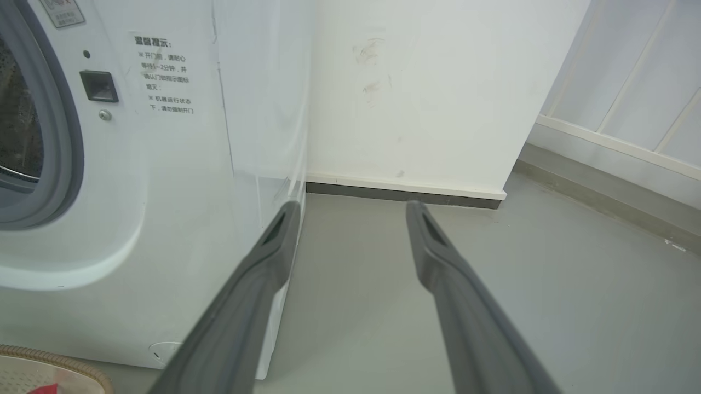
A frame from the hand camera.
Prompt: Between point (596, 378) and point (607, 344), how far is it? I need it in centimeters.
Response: The vector from point (607, 344) to point (596, 378) has a length of 11.0 cm.

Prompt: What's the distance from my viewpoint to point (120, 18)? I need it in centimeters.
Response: From the lens, point (120, 18) is about 15.6 cm away.

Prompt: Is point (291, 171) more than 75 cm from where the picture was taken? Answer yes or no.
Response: no

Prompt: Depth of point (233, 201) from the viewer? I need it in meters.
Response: From the viewpoint of this photo, point (233, 201) is 0.235 m away.

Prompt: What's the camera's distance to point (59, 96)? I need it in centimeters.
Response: The camera sees point (59, 96) at a depth of 20.2 cm.

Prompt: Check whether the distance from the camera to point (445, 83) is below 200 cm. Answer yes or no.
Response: yes

